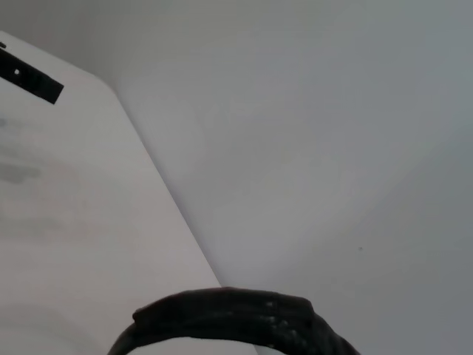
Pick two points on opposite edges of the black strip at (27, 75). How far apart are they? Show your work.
Physical size ≈ 1.8 cm
Opposite edges: (21, 87), (32, 67)
Apparent size = √((32 - 21)² + (87 - 67)²) = 23 px
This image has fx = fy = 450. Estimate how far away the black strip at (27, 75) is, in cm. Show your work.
Depth = focal length · physical size / apparent size = 450 · 1.8 / 23 = 35.2 cm
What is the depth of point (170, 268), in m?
0.49
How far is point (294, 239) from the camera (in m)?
0.50
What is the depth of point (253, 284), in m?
0.52
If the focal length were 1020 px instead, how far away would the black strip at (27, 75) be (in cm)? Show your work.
Depth = focal length · physical size / apparent size = 1020 · 1.8 / 23 = 79.8 cm
